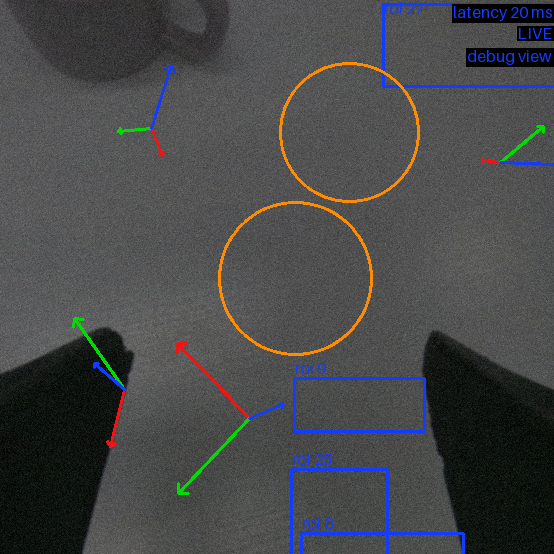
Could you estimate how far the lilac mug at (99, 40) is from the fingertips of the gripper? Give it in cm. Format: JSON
{"result_cm": 23.0}
